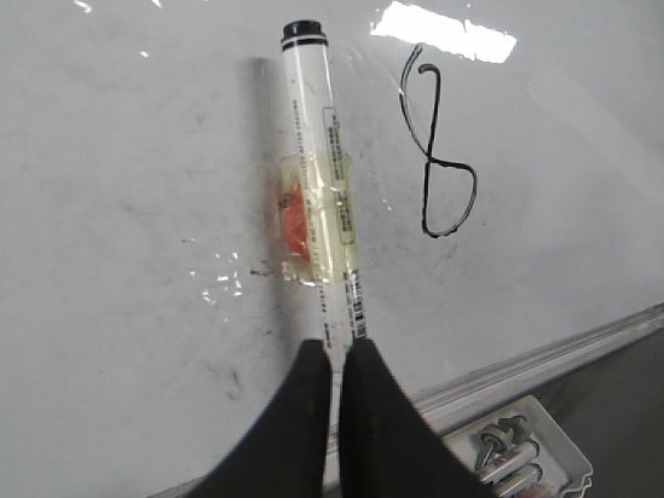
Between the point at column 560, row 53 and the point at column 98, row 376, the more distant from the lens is the point at column 560, row 53.
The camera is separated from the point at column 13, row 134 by 15.1 cm.
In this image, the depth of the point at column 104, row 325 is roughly 16.7 cm.
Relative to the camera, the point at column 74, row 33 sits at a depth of 16.1 cm.
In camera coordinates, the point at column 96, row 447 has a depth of 16.7 cm.
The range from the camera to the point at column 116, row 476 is 17.1 cm.
